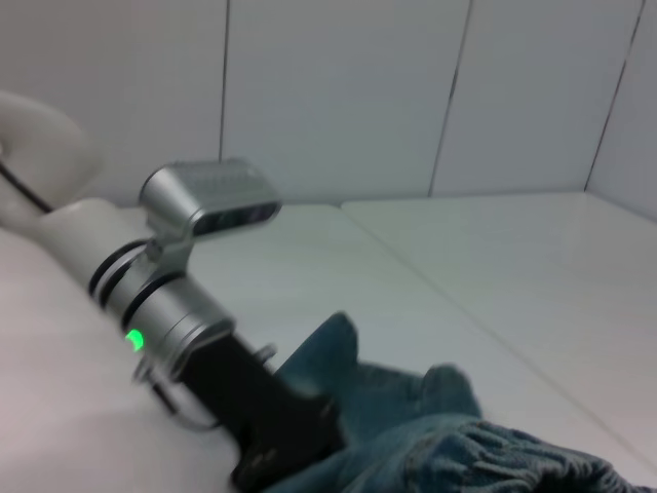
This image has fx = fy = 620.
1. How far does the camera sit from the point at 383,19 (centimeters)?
Approximately 91.2 cm.
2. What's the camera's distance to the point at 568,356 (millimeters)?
Approximately 680 mm.
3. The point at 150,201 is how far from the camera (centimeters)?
Approximately 39.7 cm.
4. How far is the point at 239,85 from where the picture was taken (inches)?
Approximately 34.4 in.
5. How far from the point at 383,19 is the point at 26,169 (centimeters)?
Approximately 63.3 cm.
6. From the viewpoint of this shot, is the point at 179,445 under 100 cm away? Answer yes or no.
Yes.
